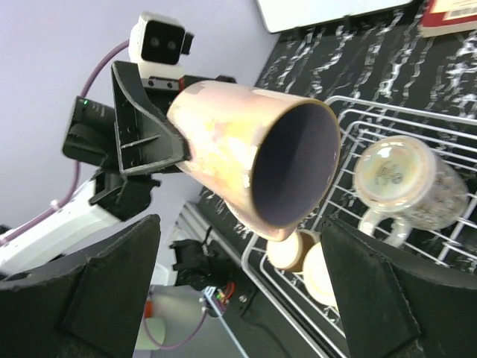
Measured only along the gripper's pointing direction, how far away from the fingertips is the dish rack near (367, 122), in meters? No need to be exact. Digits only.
0.33
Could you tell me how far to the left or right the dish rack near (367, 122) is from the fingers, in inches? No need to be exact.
9 to the right
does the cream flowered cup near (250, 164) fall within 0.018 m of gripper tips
Nope
